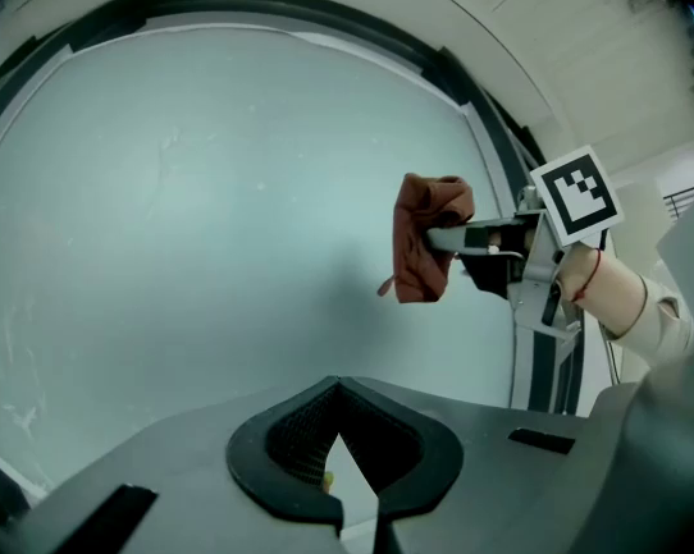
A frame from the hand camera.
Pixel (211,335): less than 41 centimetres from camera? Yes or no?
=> Yes.
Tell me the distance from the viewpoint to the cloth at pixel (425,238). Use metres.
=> 0.212 metres or so.
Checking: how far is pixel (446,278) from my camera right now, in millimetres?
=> 217 millimetres or so.
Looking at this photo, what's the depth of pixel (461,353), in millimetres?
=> Somewhere near 339 millimetres.
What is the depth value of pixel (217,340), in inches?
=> Pixel (217,340) sits about 7.4 inches away.
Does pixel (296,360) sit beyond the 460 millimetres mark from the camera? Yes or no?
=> No.
